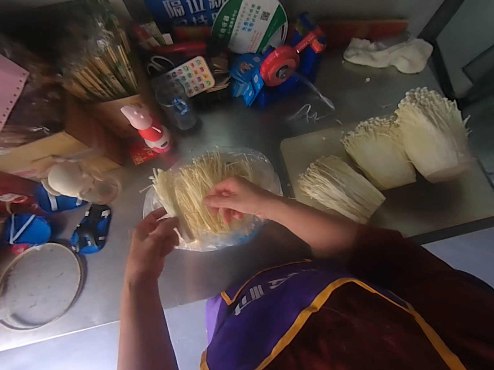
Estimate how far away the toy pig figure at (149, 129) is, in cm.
54.2
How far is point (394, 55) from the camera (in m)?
0.62
